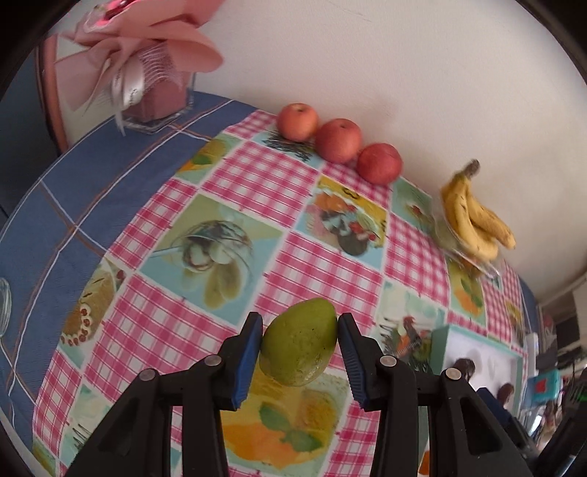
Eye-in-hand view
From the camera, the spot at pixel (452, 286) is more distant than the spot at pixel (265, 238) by 4.8 cm.
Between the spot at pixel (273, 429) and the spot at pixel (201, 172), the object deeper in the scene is the spot at pixel (201, 172).
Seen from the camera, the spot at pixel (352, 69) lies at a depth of 27.6 cm.
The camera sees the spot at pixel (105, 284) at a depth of 16.3 cm.
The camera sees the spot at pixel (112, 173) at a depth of 21.9 cm.
